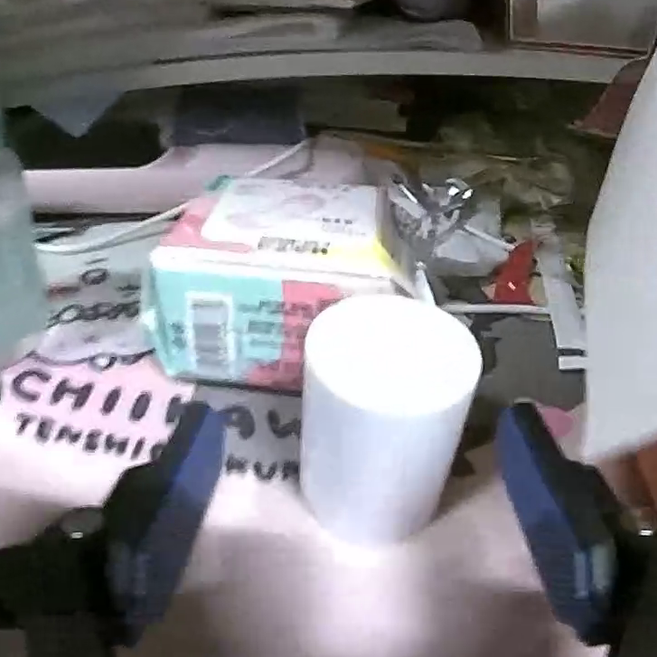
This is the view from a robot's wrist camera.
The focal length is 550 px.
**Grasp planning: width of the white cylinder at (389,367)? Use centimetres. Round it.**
4 cm.

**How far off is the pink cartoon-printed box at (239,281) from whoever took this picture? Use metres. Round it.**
0.15 m.

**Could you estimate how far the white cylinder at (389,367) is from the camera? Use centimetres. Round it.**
12 cm.

